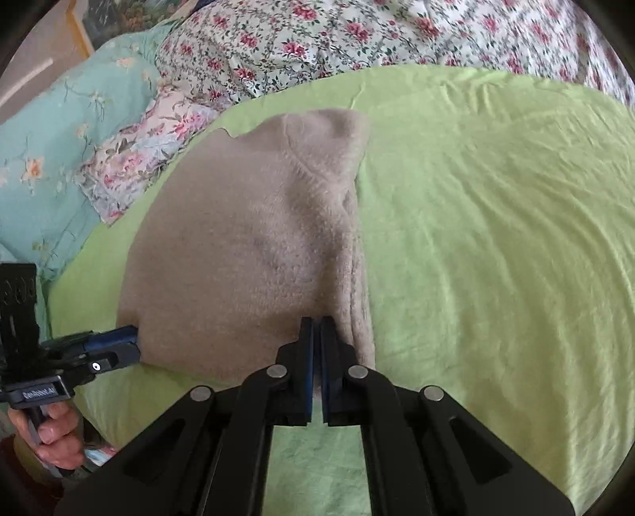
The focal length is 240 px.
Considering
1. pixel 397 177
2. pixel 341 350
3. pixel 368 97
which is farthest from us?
pixel 368 97

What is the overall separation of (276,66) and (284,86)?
6.3 centimetres

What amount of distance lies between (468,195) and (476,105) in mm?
209

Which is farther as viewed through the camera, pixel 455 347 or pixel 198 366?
pixel 198 366

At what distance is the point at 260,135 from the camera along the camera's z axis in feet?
0.784

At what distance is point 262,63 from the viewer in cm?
43.4

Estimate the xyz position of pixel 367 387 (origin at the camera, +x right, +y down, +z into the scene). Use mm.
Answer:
(17, 40, 69)

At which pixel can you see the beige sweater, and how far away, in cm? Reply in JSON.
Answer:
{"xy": [246, 246], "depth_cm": 15.6}

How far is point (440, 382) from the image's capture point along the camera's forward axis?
0.101 metres

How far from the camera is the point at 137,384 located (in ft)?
0.498

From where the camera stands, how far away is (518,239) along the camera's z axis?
4.82 inches

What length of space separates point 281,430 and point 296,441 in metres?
0.010

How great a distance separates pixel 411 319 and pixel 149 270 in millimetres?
207

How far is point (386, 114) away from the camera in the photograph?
0.278 metres

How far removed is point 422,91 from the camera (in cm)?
29.1

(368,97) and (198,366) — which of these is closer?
(198,366)

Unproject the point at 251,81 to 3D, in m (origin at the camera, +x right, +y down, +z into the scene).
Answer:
(-0.163, -0.469, 0.489)

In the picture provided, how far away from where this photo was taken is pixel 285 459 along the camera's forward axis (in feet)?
0.318
